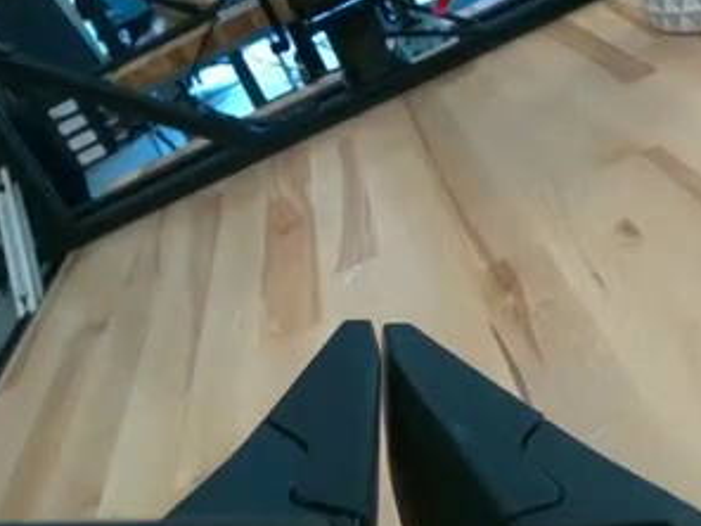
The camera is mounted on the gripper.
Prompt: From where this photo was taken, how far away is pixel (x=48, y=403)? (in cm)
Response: 52.5 cm

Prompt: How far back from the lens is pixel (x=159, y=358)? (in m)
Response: 0.509 m

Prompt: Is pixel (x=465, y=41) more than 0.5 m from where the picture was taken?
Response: Yes

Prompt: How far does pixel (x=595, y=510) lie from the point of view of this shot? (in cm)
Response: 6.0 cm

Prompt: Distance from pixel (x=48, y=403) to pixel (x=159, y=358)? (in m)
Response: 0.089 m

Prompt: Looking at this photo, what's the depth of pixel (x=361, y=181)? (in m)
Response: 0.611 m

